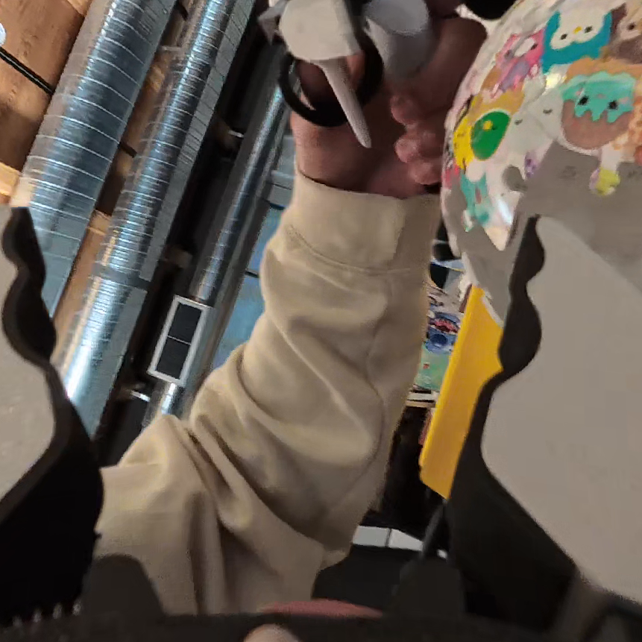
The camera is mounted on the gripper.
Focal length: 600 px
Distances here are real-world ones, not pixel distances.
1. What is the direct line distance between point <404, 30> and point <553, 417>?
Around 0.218 m.
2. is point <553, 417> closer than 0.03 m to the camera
Nope.
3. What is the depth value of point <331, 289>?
Around 0.347 m.
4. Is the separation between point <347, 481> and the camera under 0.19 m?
Nope.
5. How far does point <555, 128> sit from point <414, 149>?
Around 0.160 m.
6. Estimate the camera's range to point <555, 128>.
Around 0.122 m.
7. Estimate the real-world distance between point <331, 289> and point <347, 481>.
Around 0.123 m.
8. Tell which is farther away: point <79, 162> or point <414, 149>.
Point <79, 162>.
